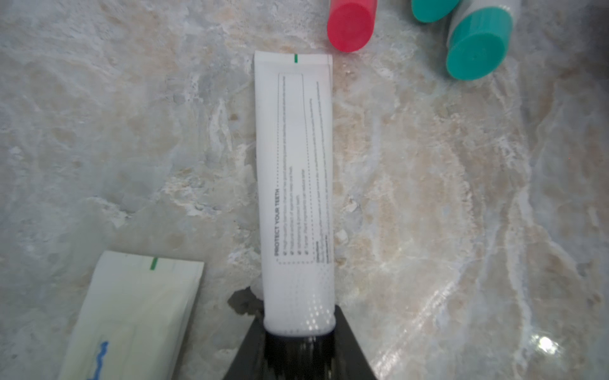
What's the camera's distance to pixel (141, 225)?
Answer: 110 millimeters
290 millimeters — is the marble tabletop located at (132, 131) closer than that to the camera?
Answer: Yes
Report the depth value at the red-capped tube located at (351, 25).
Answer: 120 millimeters
